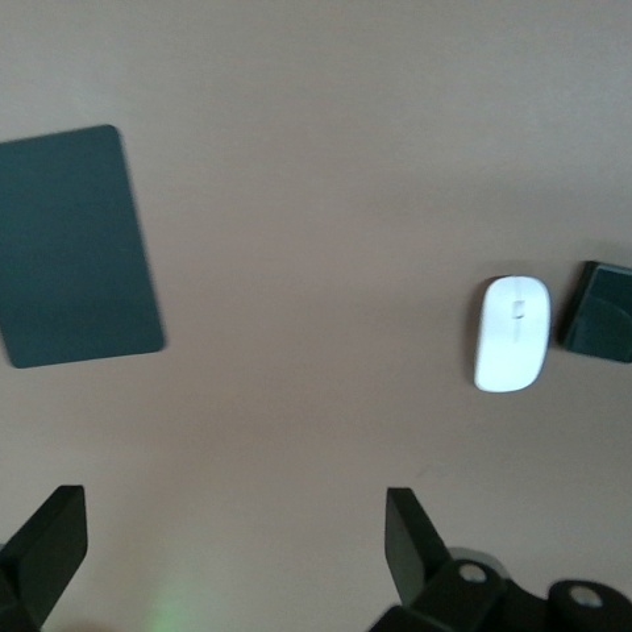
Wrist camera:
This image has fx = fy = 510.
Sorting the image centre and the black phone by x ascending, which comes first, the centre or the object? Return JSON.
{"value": "the centre"}
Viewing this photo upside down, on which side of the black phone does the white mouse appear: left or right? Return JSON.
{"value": "right"}
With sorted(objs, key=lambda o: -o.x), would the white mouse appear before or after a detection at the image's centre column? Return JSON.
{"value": "before"}
